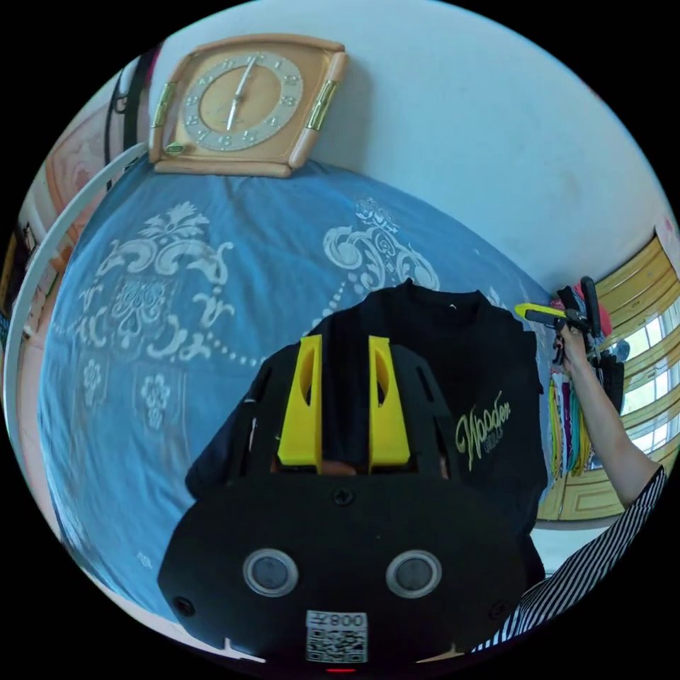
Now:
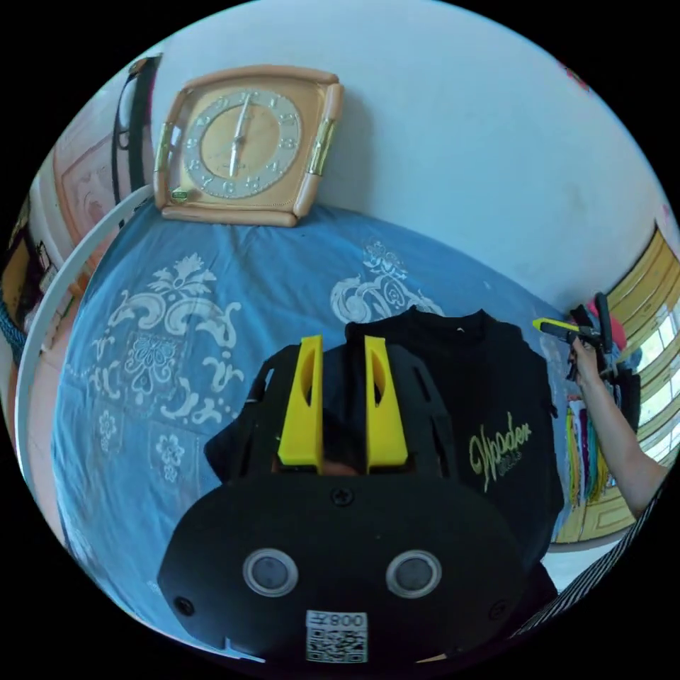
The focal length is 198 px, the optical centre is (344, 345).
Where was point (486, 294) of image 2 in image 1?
[475, 259]
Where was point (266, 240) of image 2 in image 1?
[260, 189]
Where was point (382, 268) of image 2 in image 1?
[374, 220]
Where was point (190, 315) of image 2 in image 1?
[181, 255]
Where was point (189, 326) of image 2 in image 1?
[180, 266]
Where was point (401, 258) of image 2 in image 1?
[392, 214]
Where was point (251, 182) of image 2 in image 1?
[248, 135]
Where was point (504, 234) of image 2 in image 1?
[496, 206]
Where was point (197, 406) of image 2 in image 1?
[185, 343]
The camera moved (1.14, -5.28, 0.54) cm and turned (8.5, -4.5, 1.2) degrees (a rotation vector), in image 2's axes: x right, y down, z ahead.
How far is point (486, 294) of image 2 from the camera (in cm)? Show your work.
Match in image 1: (475, 259)
Lens distortion: too large to triangulate
Depth by eye ≈ 57.9 cm
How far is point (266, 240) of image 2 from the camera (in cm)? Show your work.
Match in image 1: (260, 189)
Lens distortion: too large to triangulate
Depth by eye ≈ 39.9 cm
